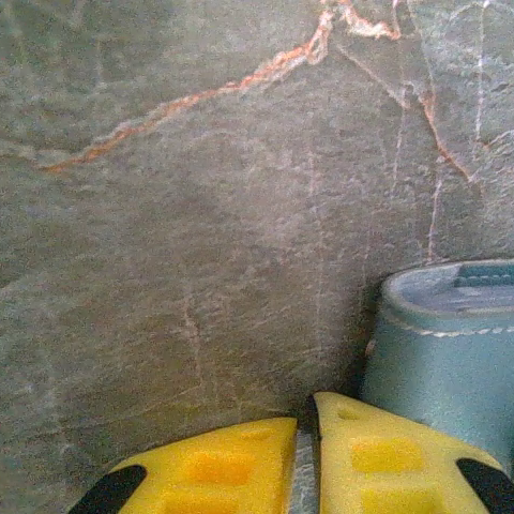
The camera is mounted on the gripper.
Could you tell me the side and height adjustment to line the gripper up with the card holder at pixel 504,364?
right: 3.9 cm, up: 1.8 cm
